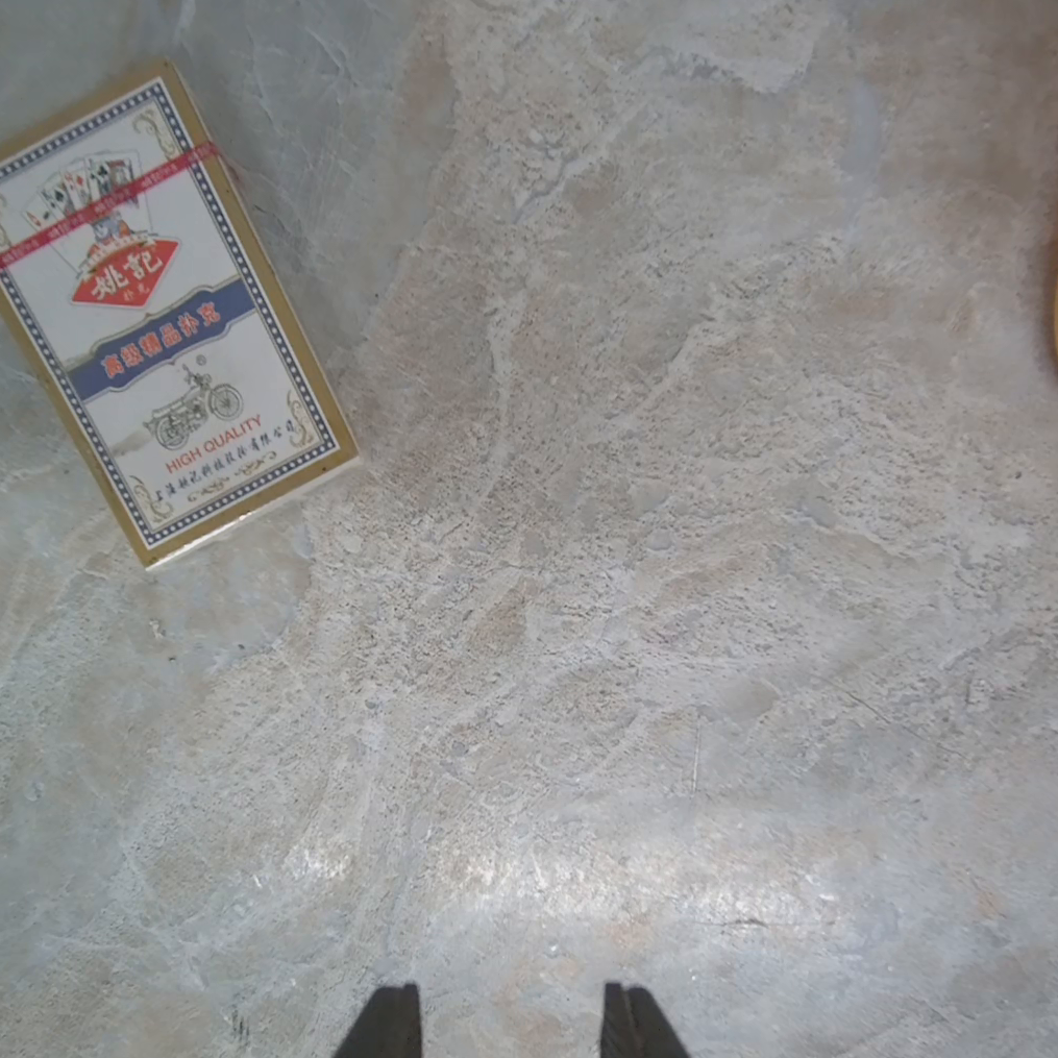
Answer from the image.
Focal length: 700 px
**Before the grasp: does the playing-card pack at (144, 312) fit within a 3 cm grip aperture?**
No.

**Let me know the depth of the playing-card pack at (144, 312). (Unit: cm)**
16 cm.

